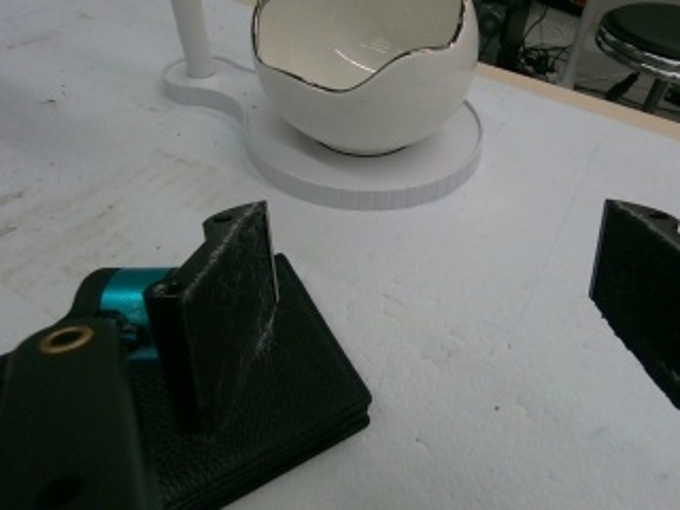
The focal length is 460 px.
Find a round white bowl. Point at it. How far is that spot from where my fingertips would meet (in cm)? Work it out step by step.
Where the fingertips would meet: at (433, 281), depth ≈ 11.2 cm
Round white bowl: at (368, 60), depth ≈ 32.6 cm
Ahead = object depth - fingertip depth = 32.6 - 11.2 = 21.4 cm
Right of the fingertips ≈ -2.9 cm
Down from the fingertips ≈ -14.3 cm
Straight-line distance = √(ahead² + right² + down²) = √(21.4² + (-2.9)² + (-14.3)²) = 25.9 cm
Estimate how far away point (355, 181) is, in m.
0.278
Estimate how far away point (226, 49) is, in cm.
42.4
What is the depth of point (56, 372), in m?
0.060
